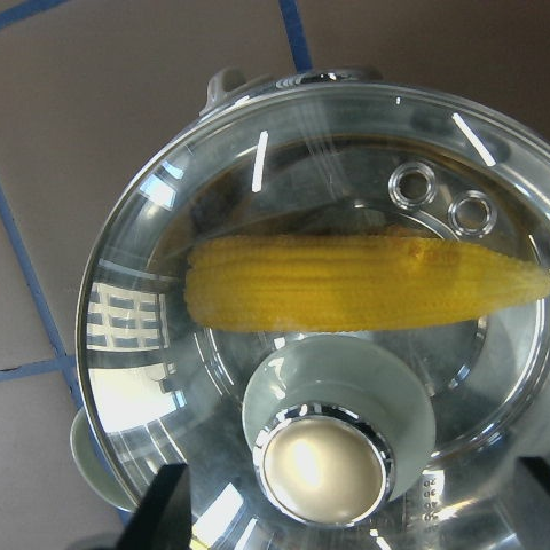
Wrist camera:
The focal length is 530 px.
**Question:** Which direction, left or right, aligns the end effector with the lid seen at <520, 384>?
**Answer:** right

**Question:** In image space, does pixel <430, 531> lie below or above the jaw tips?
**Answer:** Below

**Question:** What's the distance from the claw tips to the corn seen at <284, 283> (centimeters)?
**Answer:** 10.8

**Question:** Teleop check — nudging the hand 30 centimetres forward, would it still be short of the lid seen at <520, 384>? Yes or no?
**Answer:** No

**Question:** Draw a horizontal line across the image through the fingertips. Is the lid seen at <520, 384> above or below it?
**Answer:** Above

